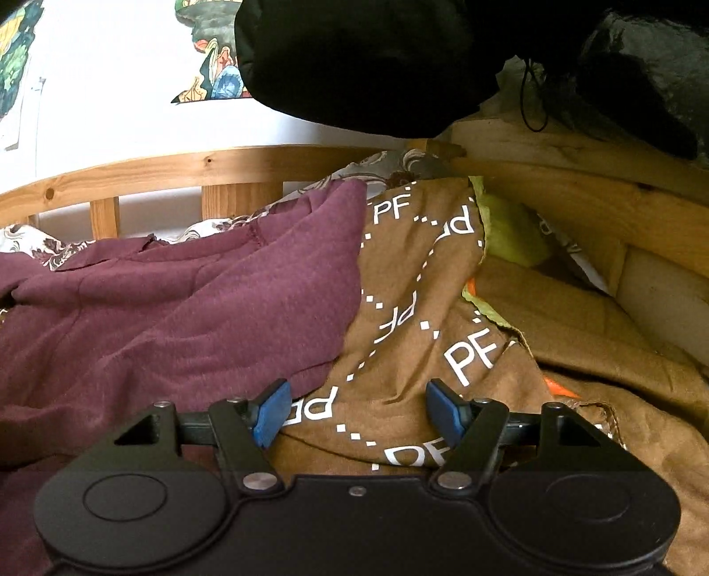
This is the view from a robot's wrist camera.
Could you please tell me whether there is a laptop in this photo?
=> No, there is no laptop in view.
Let me know the depth of the spot at pixel 472,437. Roughly is fine.
=> Seen from the camera, the spot at pixel 472,437 lies at a depth of 72 mm.
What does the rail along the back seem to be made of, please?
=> Light-coloured wood
Please compare the spot at 510,235 and the spot at pixel 427,272 and say which is nearer to the camera.
=> In the comparison between the spot at 510,235 and the spot at pixel 427,272, the closer to the camera is the spot at pixel 427,272.
Report the depth value at the spot at 177,306. Roughly is fine.
=> Relative to the camera, the spot at 177,306 sits at a depth of 236 mm.
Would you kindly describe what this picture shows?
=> A black gripper with blue-padded fingers is in front of a maroon cloth and a brown fabric printed with white letters, with a wooden rail and a white wall with colourful pictures behind, and dark objects hanging above.
